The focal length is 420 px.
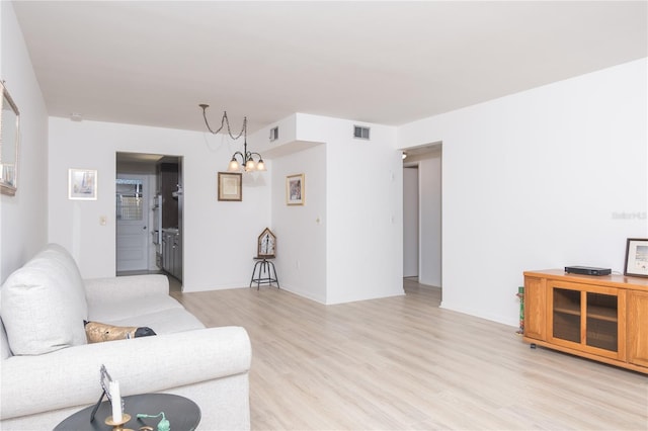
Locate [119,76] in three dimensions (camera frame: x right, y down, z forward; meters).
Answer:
(-1.90, -1.30, 3.90)

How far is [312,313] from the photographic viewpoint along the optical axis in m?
5.03

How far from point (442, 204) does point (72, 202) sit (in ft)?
16.2

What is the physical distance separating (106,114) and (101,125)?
54 centimetres

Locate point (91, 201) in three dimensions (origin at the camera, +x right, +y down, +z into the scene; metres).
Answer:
(-3.21, -0.19, 5.80)

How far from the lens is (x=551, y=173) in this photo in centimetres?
411

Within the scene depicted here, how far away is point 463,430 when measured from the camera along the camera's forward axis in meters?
2.27

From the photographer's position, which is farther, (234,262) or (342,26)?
(234,262)

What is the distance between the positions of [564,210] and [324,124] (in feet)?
9.79

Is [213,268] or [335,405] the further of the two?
[213,268]

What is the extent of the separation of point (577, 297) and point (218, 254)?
16.2 feet

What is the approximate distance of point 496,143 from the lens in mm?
4641

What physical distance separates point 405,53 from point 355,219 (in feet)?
9.27

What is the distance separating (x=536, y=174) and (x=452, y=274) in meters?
1.59

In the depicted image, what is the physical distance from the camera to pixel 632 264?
339cm

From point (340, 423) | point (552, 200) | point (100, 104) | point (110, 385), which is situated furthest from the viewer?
point (100, 104)

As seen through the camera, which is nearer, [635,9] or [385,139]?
[635,9]

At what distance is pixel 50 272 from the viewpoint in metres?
1.91

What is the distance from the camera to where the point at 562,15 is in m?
2.71

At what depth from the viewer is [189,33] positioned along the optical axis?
2.98m

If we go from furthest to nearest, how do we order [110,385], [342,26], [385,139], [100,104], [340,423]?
[385,139] > [100,104] > [342,26] > [340,423] > [110,385]

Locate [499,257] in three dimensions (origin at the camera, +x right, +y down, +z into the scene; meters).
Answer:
(1.92, 0.46, 4.59)

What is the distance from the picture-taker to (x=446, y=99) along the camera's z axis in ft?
15.3
